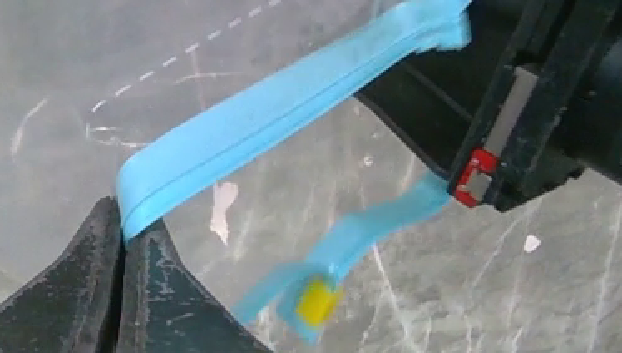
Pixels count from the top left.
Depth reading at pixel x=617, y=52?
219 mm.
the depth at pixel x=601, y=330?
454 mm.
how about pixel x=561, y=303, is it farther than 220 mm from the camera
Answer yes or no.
Yes.
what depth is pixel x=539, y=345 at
444 mm.
